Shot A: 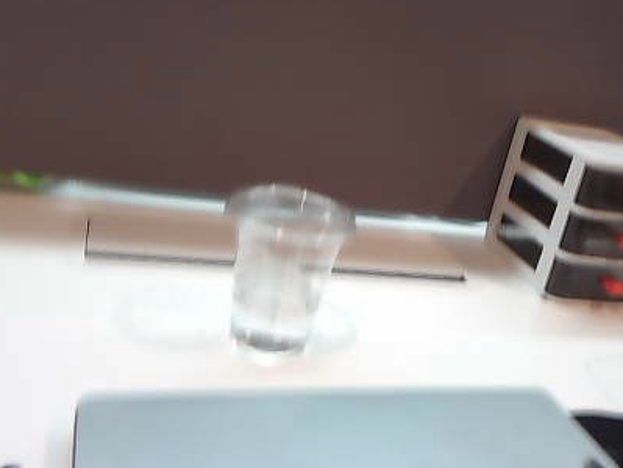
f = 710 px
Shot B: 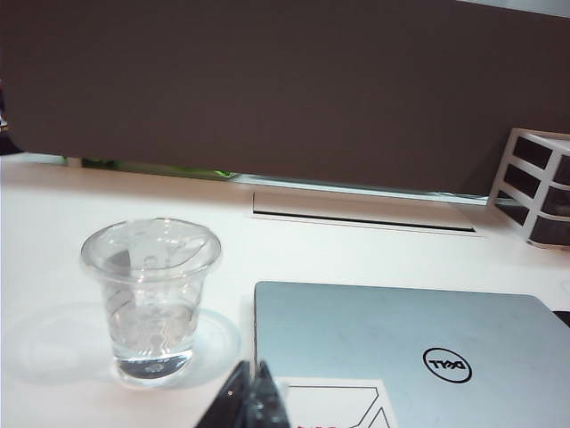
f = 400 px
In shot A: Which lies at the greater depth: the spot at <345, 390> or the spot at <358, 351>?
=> spot at <358, 351>
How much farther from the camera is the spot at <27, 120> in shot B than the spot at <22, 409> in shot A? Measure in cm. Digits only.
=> 24
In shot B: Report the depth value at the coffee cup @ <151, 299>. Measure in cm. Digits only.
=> 27
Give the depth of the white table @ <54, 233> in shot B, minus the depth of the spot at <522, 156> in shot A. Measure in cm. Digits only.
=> -28
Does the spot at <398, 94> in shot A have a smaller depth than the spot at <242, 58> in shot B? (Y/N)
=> N
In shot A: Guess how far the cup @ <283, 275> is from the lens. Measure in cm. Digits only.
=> 50
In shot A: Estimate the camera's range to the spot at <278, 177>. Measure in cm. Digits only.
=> 77
